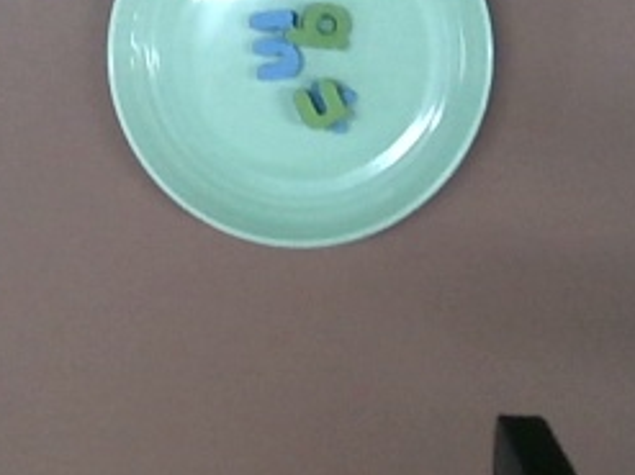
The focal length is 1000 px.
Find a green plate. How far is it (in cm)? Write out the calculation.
Location: (314, 137)
Opposite edges: (109, 53), (492, 53)
Span in the image = 492 - 109 = 383 px
Real span ≈ 19.9 cm
Distance = focal length * real span / span in the image = 1000 * 19.9 / 383 = 52.0 cm
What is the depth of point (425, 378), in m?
0.552
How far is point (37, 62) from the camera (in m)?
0.556
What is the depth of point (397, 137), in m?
0.539
